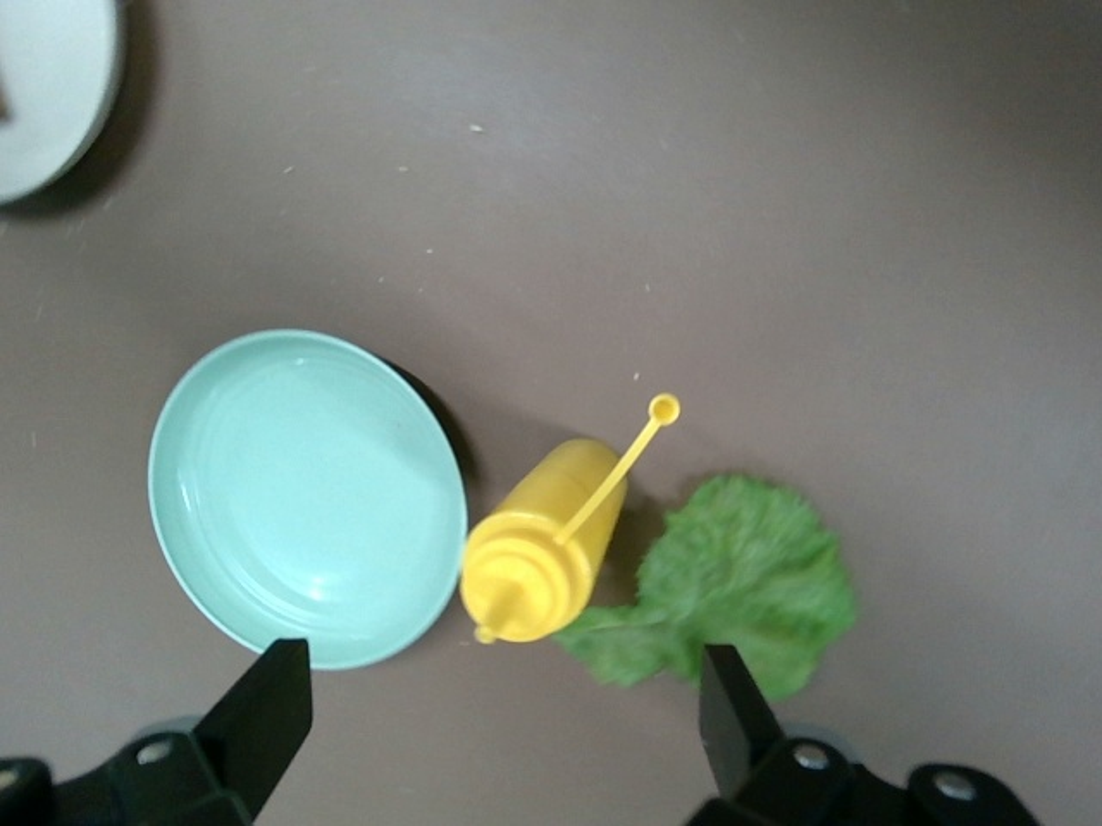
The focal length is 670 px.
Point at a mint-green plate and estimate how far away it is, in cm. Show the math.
Pixel: (307, 506)
Edges: (184, 376), (431, 623)
Size in the image = sqrt((431 - 184)^2 + (623 - 376)^2) = 349 px
Physical size: about 19.9 cm
Depth = focal length * physical size / size in the image = 670 * 19.9 / 349 = 38.2 cm
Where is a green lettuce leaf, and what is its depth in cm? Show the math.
Pixel: (744, 572)
Edges: (652, 546), (804, 684)
Size in the image = sqrt((804 - 652)^2 + (684 - 546)^2) = 205 px
Physical size: about 10.3 cm
Depth = focal length * physical size / size in the image = 670 * 10.3 / 205 = 33.7 cm
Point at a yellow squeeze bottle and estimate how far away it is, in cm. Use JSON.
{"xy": [534, 554], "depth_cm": 21.9}
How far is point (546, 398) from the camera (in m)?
0.364
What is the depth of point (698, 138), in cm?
32.9
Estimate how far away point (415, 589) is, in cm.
37.7
